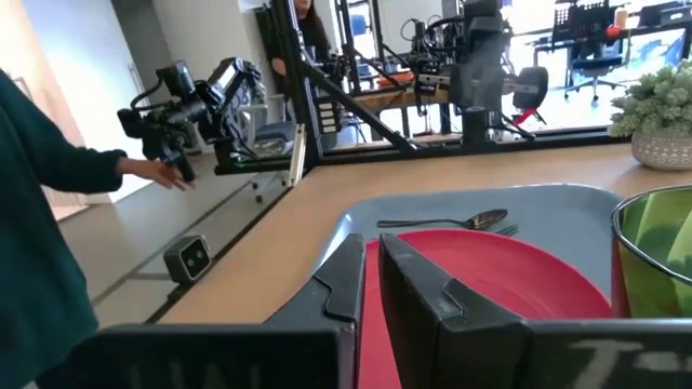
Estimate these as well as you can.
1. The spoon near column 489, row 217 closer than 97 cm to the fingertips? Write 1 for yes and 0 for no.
1
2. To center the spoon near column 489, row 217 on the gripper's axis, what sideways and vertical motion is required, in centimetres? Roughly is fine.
18 cm right; 13 cm down
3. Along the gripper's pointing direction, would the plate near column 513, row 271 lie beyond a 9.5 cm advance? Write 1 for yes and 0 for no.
1
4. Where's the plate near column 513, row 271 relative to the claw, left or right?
Right
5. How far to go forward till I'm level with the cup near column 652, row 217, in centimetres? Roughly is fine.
Approx. 3 cm
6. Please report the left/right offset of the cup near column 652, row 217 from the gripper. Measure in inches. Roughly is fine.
5 in right
